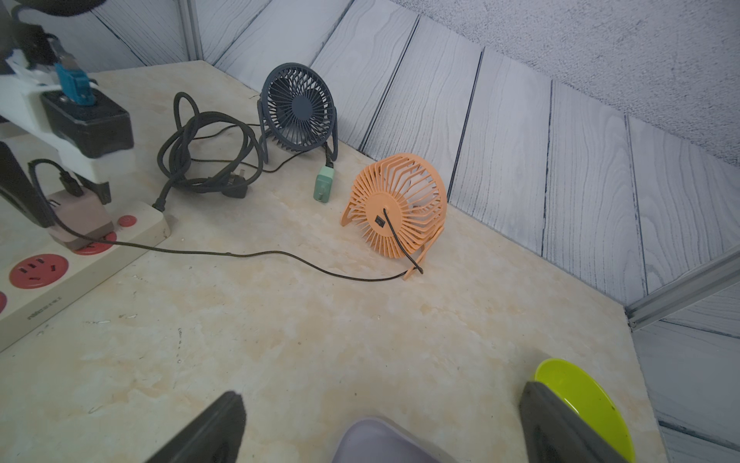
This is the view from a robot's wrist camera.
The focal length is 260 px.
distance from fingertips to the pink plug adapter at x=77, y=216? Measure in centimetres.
31.8cm

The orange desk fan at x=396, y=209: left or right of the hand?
right

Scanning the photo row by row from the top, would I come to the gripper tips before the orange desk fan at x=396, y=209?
no

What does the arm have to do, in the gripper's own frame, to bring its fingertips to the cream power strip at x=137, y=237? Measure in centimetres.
26.0cm left / 3.0cm down / 19.6cm forward

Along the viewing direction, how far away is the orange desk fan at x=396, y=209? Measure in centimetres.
34.1cm

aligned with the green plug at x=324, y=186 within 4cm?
no

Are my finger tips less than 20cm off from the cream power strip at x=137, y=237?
no

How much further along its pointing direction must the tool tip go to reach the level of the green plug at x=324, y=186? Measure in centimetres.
35.4cm

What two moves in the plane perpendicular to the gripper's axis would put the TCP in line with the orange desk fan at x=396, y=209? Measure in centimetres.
3.2cm right / 2.4cm down

